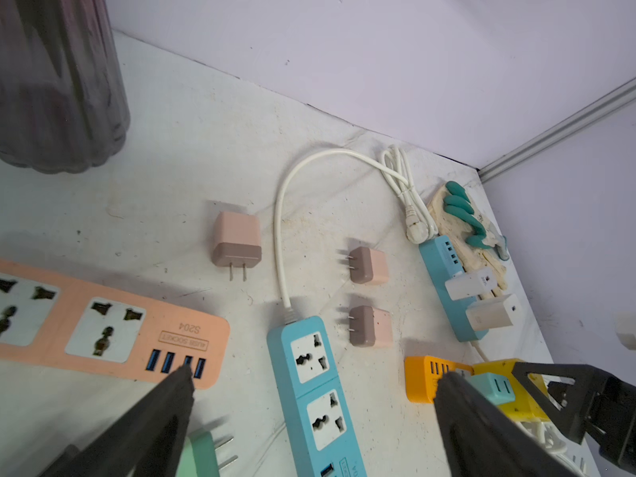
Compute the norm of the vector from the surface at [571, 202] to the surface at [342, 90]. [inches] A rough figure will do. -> It's about 24 inches.
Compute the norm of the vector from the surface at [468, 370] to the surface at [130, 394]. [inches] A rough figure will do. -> It's about 15 inches.
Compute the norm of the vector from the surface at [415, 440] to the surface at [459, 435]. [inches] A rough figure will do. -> It's about 12 inches.
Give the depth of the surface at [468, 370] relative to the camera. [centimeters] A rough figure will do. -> Somewhere near 37 centimeters.
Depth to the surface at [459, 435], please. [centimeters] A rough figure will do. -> About 8 centimeters from the camera.
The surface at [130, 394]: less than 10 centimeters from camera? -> No
